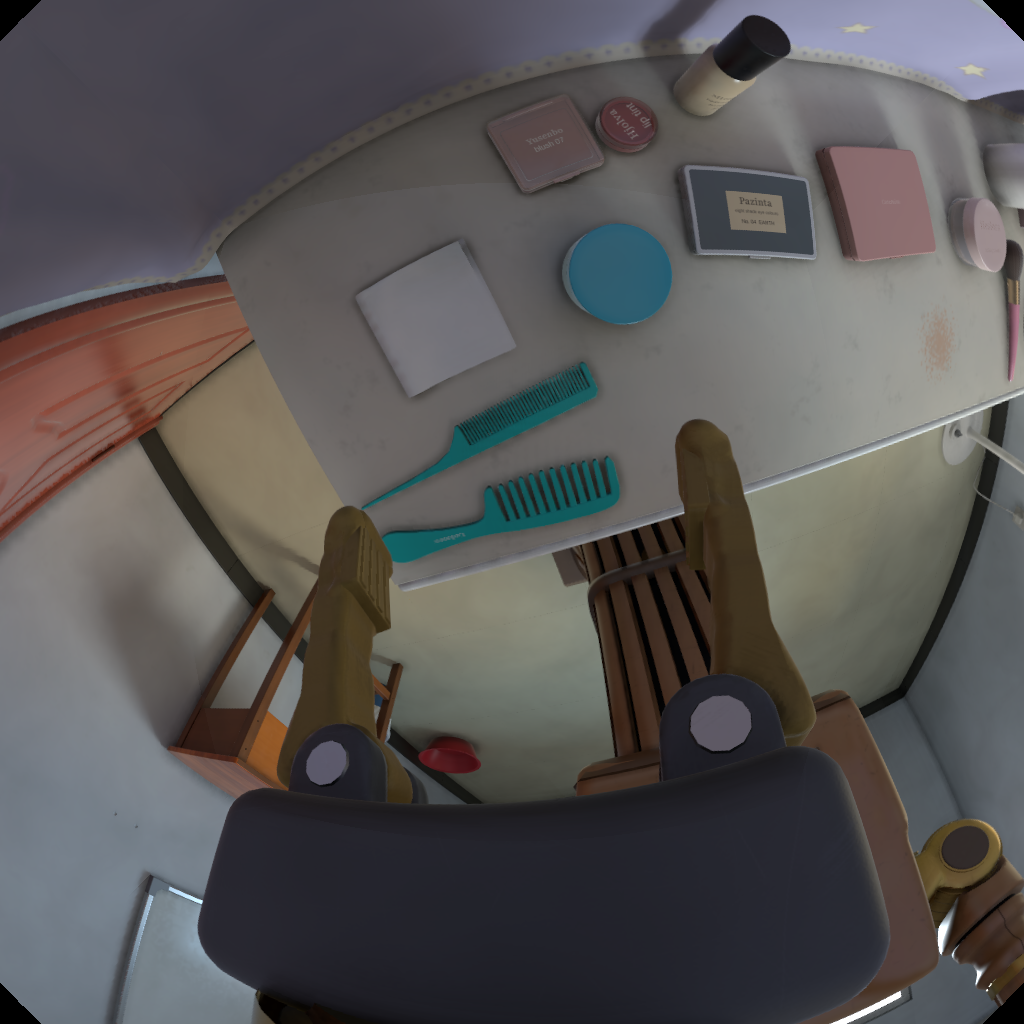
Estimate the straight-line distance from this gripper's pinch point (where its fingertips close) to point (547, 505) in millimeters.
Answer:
204

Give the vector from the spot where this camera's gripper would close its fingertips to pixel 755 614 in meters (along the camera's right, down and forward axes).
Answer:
(0.040, 0.023, -0.072)

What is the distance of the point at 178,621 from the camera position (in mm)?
1034

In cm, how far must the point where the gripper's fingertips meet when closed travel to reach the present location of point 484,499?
19.8

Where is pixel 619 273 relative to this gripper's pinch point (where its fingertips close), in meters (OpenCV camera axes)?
(0.057, -0.128, 0.066)

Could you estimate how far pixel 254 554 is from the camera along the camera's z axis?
1362 mm

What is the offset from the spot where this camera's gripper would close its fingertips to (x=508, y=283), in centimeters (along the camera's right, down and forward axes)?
(-0.5, -14.7, 11.3)

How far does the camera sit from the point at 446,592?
1407mm

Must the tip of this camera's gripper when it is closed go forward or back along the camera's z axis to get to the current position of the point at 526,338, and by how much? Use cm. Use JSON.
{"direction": "forward", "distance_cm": 13.3}

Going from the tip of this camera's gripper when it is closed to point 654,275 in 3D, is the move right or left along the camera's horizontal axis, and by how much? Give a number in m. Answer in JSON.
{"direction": "right", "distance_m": 0.077}

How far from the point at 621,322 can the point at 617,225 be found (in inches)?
2.25

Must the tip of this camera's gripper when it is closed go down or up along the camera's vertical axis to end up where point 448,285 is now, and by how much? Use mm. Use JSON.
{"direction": "up", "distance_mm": 146}

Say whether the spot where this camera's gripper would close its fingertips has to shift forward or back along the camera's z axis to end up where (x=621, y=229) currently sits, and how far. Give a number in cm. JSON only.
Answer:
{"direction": "forward", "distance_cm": 5.2}

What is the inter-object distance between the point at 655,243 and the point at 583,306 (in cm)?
5.7

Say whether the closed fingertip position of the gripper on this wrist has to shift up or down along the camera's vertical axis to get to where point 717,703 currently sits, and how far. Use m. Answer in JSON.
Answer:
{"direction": "down", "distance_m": 0.032}

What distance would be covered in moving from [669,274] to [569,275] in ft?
0.19

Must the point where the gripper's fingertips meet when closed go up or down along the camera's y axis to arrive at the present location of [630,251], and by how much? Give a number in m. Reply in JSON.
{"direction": "up", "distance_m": 0.140}

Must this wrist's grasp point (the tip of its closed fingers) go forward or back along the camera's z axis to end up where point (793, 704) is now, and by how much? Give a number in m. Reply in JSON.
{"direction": "back", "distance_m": 0.088}

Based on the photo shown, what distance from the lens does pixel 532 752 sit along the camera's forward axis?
204.0 cm

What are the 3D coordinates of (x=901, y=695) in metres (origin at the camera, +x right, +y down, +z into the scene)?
(2.771, 1.305, 1.852)
